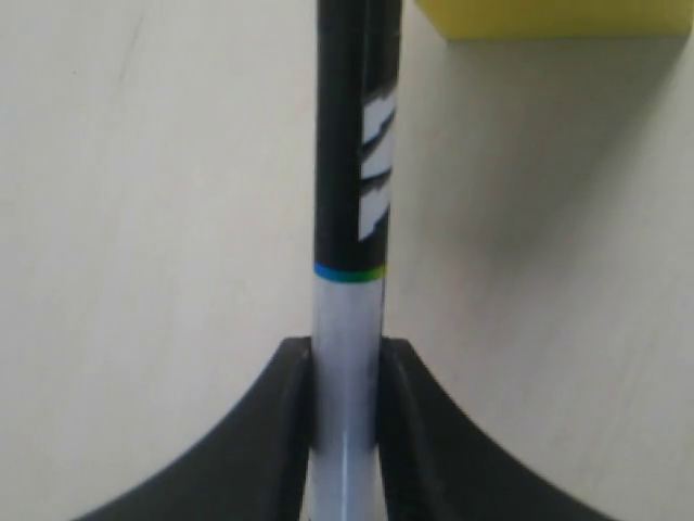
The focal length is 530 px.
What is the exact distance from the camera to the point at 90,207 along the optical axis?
22.4cm

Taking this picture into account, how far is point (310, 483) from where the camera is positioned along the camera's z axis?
0.108 m

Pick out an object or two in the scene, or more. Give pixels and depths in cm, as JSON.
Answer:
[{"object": "yellow cube", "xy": [553, 17], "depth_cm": 12.7}, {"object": "marker", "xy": [350, 216], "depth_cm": 8.6}]

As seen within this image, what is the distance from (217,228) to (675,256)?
13.6cm

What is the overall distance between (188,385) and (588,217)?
0.140m

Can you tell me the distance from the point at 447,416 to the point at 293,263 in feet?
0.305

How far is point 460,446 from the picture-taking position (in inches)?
2.99

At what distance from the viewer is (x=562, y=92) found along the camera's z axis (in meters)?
0.133

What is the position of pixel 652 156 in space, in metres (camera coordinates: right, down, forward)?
(0.069, -0.018, 0.122)

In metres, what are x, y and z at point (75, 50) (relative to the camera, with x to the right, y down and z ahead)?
(-0.119, -0.082, 0.238)

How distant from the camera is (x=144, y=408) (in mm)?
197

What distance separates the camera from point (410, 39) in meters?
0.155

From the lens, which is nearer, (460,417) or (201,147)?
(460,417)

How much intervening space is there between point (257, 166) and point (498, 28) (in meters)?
0.086

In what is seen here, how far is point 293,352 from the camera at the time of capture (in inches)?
4.18

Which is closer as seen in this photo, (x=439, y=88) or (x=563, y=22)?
(x=563, y=22)

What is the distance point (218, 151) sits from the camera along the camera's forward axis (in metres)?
0.190
